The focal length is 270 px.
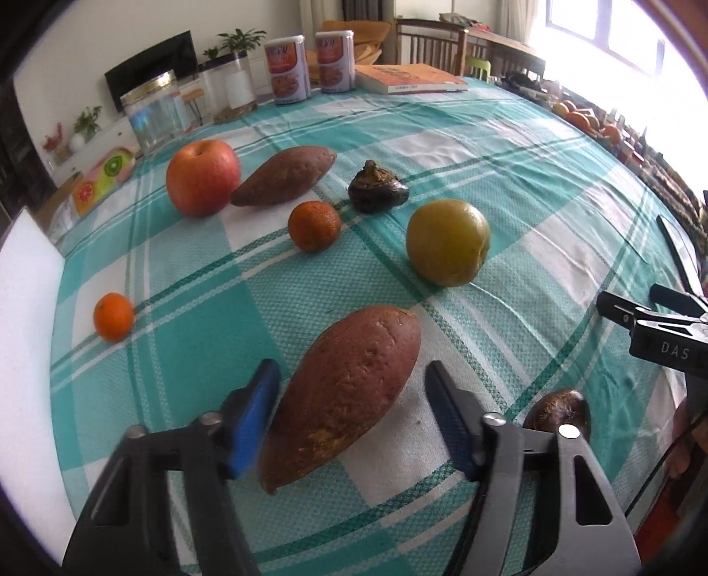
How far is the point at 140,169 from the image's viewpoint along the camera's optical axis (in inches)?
11.42

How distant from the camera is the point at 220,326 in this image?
0.483ft

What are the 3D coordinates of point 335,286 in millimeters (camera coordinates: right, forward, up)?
(-9, 159, 4)

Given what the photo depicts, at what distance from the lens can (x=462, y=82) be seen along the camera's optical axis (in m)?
0.391

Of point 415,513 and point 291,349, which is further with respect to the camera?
point 291,349

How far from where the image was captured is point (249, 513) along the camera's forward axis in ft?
0.299

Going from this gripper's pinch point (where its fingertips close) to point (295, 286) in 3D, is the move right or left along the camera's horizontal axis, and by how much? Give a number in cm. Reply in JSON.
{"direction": "left", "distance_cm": 3.2}

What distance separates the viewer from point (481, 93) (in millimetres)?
414

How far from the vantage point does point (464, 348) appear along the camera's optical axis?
0.132 m

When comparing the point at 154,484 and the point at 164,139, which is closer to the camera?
the point at 154,484

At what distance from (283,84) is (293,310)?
38.8cm

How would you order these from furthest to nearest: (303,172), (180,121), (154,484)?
(180,121), (303,172), (154,484)

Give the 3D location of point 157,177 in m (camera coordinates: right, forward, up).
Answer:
(-0.249, 0.265, 0.149)

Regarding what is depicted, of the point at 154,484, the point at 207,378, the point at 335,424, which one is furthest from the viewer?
the point at 207,378

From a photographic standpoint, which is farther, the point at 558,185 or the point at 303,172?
the point at 558,185

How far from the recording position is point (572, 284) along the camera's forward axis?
0.497 ft

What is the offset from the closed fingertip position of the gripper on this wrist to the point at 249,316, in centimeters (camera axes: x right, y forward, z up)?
(-5.8, 1.9, 2.1)

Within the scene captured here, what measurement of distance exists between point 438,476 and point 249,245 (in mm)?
180

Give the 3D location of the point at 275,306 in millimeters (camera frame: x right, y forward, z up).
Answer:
(-43, 152, -7)

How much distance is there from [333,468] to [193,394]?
8.4 cm

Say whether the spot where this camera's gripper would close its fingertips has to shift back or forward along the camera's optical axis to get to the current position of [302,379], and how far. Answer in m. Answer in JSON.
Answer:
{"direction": "back", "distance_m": 0.035}

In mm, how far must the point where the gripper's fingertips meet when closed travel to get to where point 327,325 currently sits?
26

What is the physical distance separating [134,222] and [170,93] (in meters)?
0.213

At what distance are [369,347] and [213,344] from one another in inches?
3.77

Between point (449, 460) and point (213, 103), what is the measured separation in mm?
518

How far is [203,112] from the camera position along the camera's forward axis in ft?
1.149

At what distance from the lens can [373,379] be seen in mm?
94
